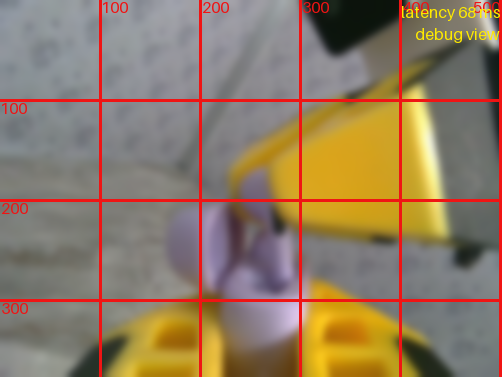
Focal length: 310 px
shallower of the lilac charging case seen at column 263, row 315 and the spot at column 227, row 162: The lilac charging case seen at column 263, row 315.
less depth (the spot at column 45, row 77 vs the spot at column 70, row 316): The spot at column 70, row 316.
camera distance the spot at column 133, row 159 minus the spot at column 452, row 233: 674 mm.
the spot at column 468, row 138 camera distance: 75 mm.
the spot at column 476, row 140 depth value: 77 mm.
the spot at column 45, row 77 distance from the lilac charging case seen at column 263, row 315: 572 mm.
